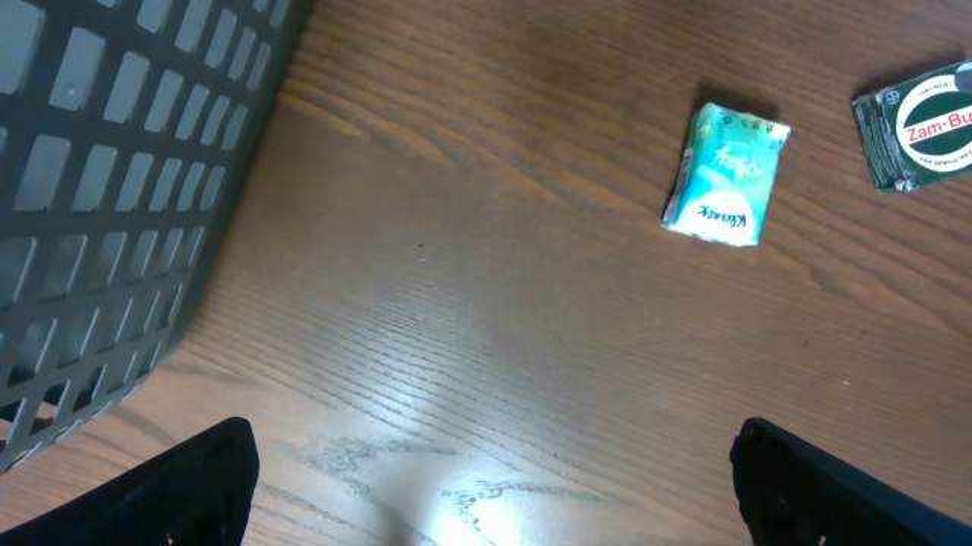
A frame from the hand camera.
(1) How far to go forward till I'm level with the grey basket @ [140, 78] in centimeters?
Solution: 12
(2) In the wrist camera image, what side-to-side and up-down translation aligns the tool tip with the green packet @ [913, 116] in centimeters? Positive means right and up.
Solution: [25, 3]
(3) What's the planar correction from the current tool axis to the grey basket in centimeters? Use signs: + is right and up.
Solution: [-13, 6]
